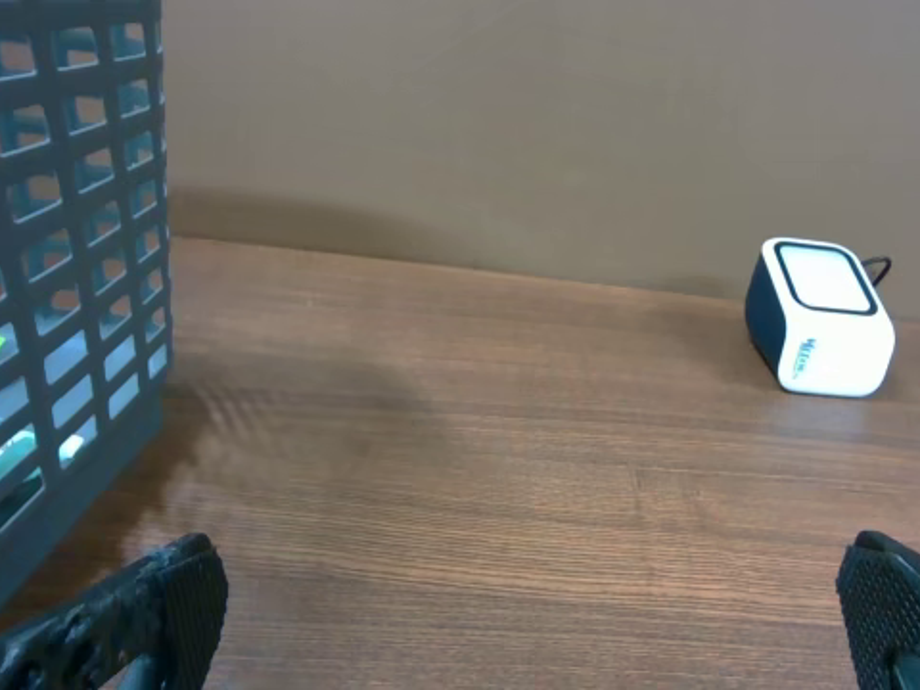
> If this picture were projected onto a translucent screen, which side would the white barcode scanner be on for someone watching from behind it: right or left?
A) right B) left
B)
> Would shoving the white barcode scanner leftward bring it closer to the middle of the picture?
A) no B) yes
B)
